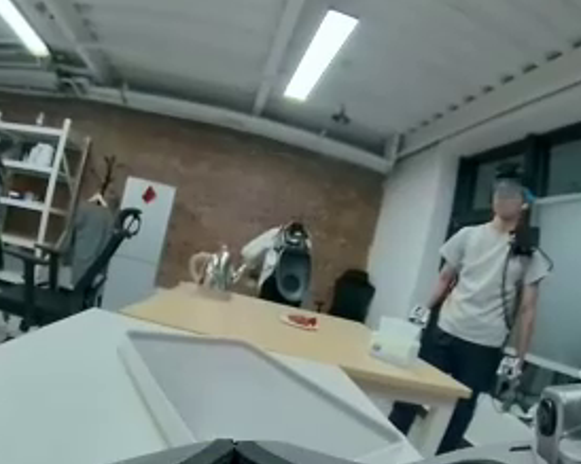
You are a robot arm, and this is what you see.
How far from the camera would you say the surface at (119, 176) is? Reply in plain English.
The camera is 359 cm from the surface at (119, 176).
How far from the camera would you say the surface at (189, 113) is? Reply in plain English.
The camera is 365 cm from the surface at (189, 113).
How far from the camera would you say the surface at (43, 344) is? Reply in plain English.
The camera is 37 cm from the surface at (43, 344).
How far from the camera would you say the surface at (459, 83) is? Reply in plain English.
The camera is 277 cm from the surface at (459, 83).
